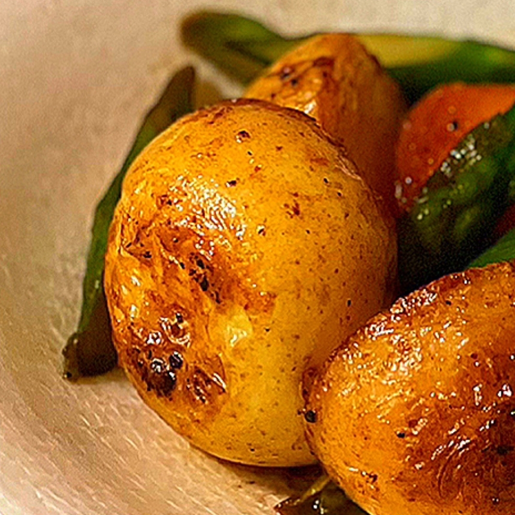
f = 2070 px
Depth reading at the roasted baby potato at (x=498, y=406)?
9.0 inches

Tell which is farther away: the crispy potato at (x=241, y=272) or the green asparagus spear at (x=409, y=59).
the green asparagus spear

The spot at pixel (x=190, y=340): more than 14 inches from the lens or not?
no

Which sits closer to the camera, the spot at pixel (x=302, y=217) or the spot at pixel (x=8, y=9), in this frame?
the spot at pixel (x=302, y=217)

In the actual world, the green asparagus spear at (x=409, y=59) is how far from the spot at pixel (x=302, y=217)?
2.4 inches

